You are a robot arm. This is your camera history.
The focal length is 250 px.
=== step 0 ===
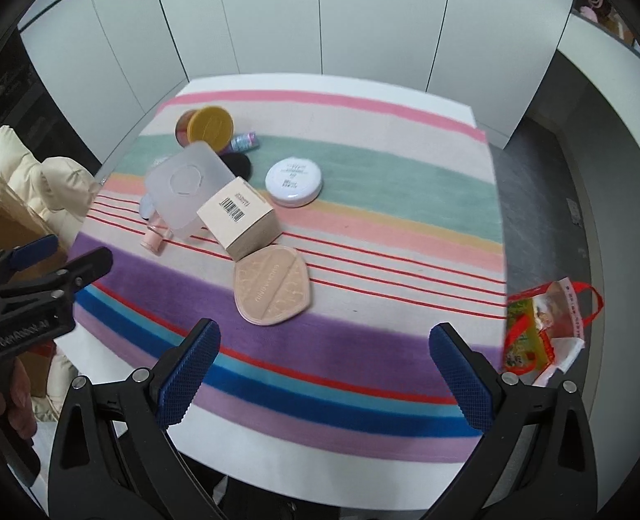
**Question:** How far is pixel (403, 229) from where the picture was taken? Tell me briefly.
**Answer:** Looks like 231 mm.

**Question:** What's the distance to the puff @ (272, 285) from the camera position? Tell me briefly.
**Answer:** Roughly 198 mm.

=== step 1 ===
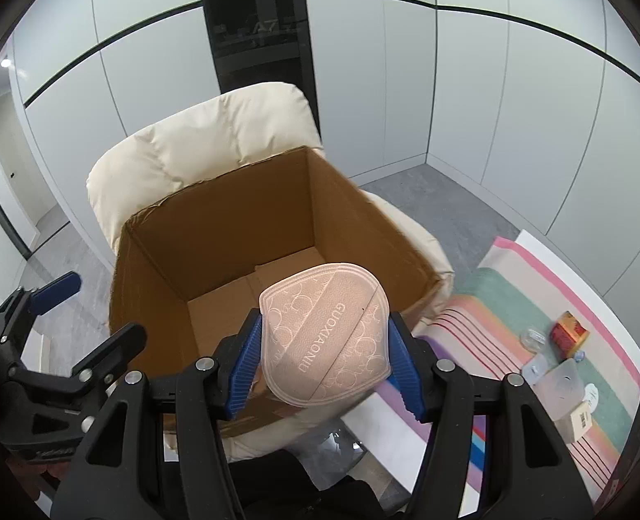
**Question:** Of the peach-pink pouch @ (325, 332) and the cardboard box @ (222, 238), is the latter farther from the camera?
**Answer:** Yes.

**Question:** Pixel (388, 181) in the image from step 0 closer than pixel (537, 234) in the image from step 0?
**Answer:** Yes.

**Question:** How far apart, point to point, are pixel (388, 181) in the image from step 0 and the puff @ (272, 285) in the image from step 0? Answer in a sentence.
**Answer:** I'd say 161 mm.

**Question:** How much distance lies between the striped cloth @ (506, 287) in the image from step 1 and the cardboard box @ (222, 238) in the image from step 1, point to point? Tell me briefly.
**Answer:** Somewhere around 494 mm.

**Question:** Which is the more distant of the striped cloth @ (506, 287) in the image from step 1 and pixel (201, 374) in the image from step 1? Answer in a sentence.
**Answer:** The striped cloth @ (506, 287) in the image from step 1 is the more distant one.

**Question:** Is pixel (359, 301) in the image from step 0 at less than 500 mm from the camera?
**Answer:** Yes.

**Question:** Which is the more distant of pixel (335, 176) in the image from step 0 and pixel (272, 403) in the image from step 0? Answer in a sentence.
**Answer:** Pixel (335, 176) in the image from step 0 is deeper.

